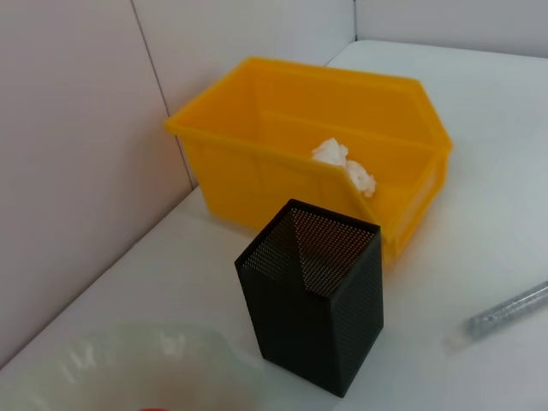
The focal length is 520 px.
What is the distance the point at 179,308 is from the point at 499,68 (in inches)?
20.30

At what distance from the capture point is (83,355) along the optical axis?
393 mm

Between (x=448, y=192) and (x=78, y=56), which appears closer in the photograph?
(x=78, y=56)

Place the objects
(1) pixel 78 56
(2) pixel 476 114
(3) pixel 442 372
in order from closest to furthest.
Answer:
(3) pixel 442 372 < (1) pixel 78 56 < (2) pixel 476 114

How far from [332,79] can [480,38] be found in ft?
1.164

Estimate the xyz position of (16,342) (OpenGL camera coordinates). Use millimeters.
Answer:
(-217, -117, -455)

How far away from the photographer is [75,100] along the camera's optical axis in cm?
44.3

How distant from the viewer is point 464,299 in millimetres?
423

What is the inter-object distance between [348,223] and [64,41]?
269 millimetres

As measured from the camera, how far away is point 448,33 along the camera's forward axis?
755mm

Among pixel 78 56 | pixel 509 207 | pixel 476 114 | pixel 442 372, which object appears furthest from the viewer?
pixel 476 114

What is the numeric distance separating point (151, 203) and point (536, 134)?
1.377ft

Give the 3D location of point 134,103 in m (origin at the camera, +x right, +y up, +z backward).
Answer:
(-0.126, 0.099, -0.496)

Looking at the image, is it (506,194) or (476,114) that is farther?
(476,114)

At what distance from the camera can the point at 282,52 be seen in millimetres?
675

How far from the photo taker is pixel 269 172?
43.6 cm

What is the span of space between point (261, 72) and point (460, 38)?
1.197 feet

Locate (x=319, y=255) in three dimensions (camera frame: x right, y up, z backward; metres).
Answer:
(0.040, -0.037, -0.398)

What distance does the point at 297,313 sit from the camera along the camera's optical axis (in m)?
0.331

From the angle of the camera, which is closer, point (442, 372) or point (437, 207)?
point (442, 372)

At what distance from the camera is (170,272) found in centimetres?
49.7

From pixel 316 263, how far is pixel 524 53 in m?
0.503

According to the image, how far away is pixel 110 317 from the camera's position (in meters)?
0.467
